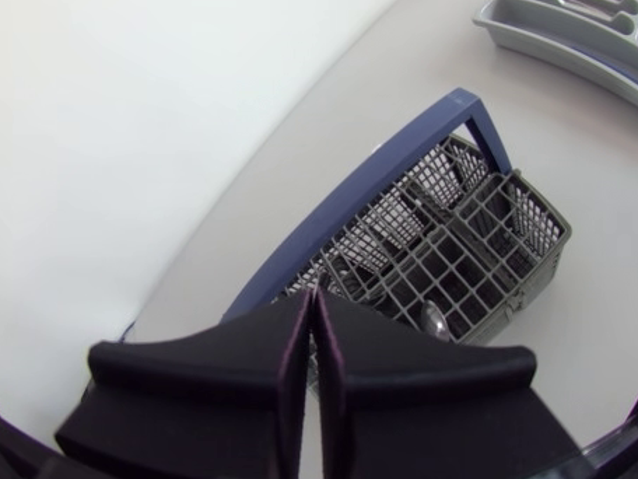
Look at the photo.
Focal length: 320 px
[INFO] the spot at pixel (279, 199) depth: 54.0 cm
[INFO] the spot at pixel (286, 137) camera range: 60.0 cm
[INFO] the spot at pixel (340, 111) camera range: 53.0 cm
